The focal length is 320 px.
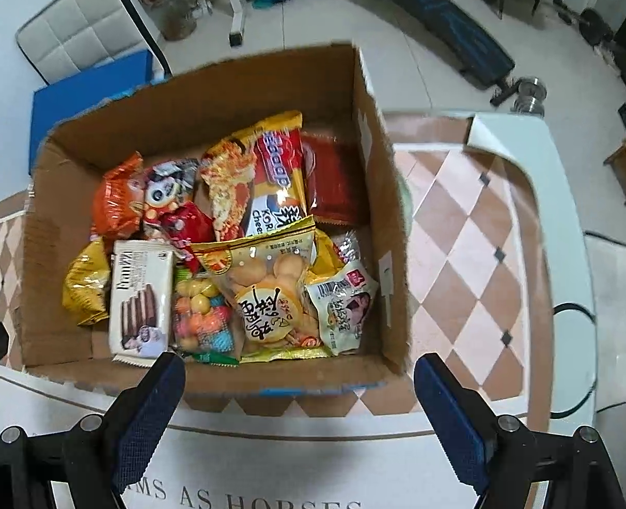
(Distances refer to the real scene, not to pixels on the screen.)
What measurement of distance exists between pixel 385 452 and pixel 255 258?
0.246 metres

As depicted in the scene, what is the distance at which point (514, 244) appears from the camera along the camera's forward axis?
12.75 inches

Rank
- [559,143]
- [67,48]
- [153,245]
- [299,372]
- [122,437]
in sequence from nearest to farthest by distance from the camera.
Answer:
[122,437]
[299,372]
[153,245]
[67,48]
[559,143]

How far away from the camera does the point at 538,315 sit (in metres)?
0.302

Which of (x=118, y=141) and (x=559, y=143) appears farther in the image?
(x=559, y=143)

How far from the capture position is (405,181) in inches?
13.83

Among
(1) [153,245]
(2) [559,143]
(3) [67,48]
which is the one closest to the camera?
(1) [153,245]

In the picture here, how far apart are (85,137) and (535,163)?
1.924ft

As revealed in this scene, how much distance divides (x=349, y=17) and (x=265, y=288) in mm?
1958

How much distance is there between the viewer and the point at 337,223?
1.020 ft

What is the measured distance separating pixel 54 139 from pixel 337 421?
1.579 feet

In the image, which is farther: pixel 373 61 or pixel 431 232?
pixel 373 61

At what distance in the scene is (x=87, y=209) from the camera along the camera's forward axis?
357 mm

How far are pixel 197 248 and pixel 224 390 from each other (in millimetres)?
117

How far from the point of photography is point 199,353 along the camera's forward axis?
0.295m

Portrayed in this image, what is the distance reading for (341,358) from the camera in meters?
0.284

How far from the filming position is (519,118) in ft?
1.184

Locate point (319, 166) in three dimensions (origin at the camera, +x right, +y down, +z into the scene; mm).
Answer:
(7, -87, 308)

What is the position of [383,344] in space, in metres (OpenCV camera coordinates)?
(0.066, 0.083, 0.285)

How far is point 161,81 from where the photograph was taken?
10.19 inches

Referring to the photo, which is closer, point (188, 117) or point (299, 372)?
point (299, 372)

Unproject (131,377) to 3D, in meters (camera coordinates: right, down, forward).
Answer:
(-0.164, 0.110, 0.240)

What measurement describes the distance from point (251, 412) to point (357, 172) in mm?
284
